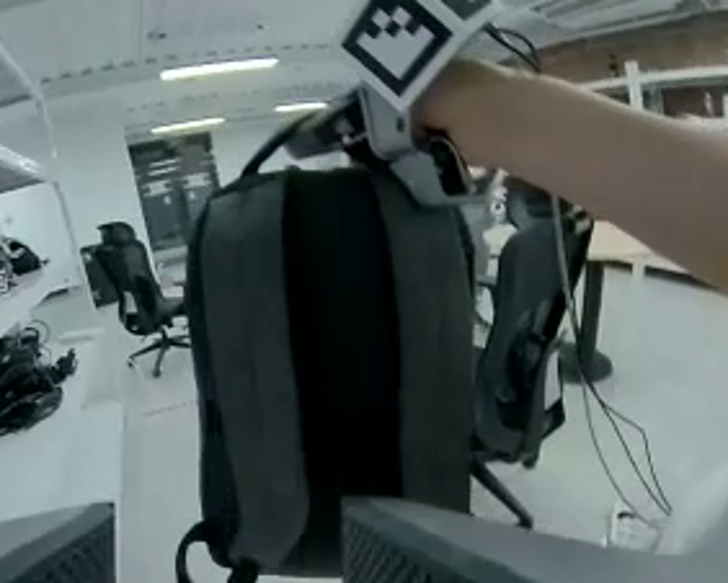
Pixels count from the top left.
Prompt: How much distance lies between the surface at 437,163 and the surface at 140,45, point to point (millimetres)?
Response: 4555 mm.

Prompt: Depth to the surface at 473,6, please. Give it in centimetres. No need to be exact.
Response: 21 cm.

